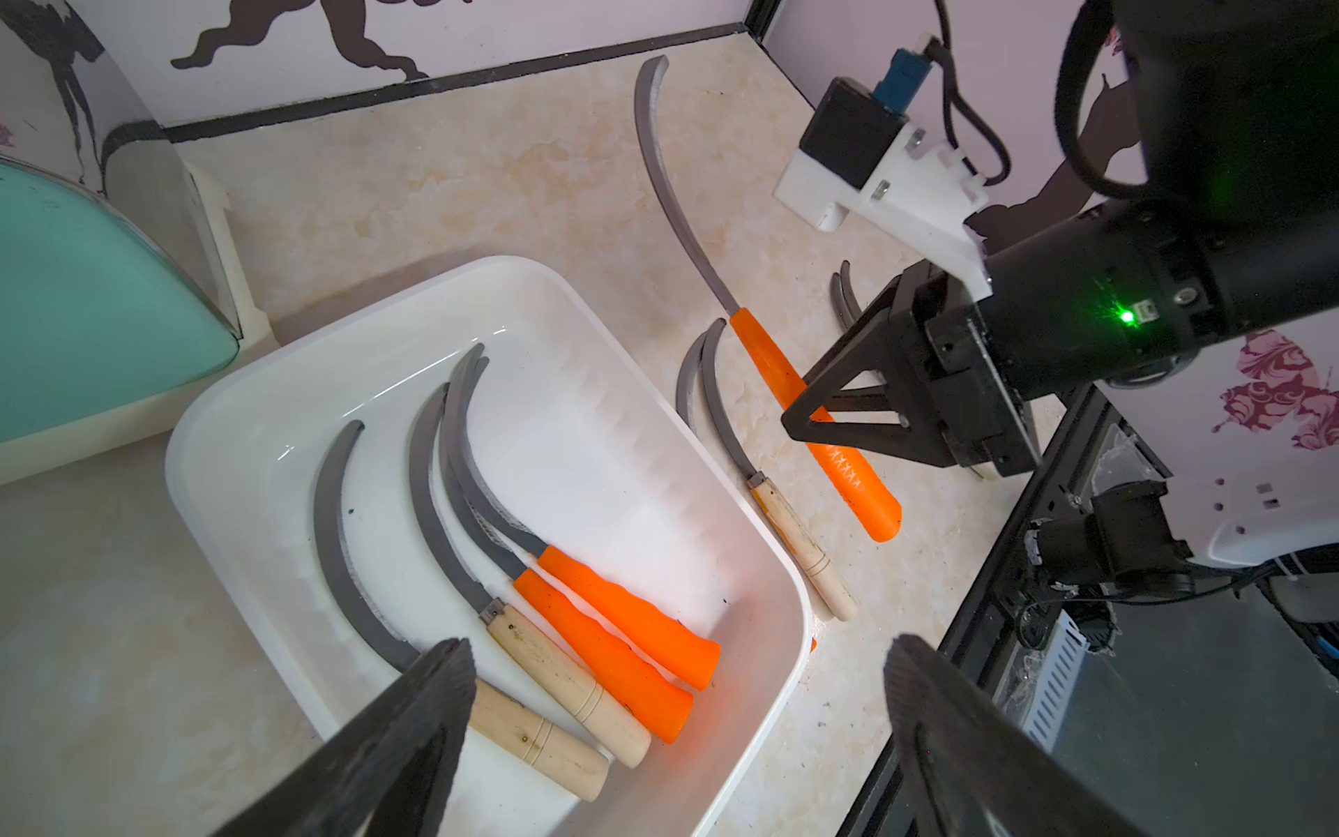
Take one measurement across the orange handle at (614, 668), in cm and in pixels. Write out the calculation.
Actual span ≈ 13.0 cm
Edges: (525, 598), (684, 723)
Span in the image = √((684 - 525)² + (723 - 598)²) = 202 px
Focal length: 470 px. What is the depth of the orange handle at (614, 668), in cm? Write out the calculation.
Depth = focal length × actual span / span in the image = 470 × 13.0 / 202 = 30.2 cm
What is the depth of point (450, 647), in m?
0.094
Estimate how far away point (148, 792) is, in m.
0.239
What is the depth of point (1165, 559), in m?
0.382
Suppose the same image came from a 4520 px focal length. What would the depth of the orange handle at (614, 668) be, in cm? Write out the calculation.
Depth = focal length × actual span / span in the image = 4520 × 13.0 / 202 = 290.9 cm
